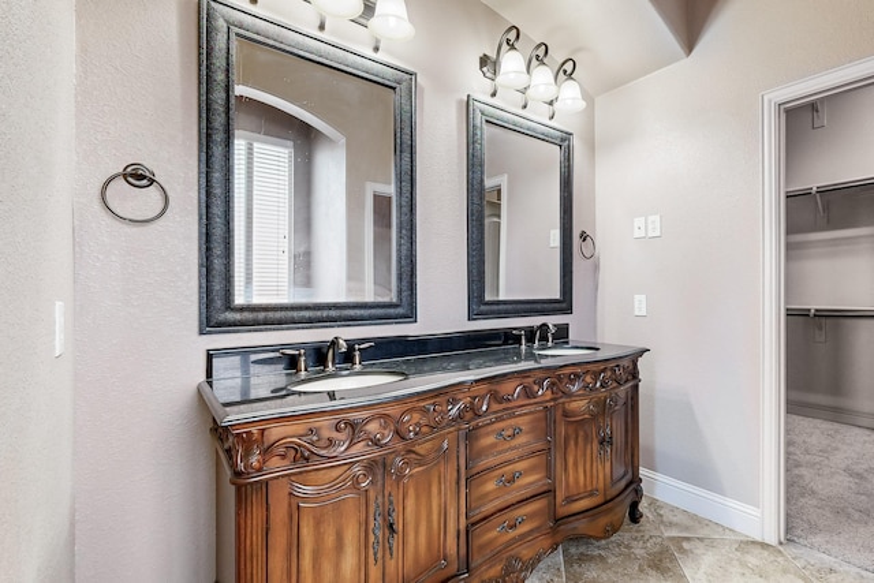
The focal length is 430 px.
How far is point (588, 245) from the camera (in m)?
2.61
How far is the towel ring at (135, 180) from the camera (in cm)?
128.4
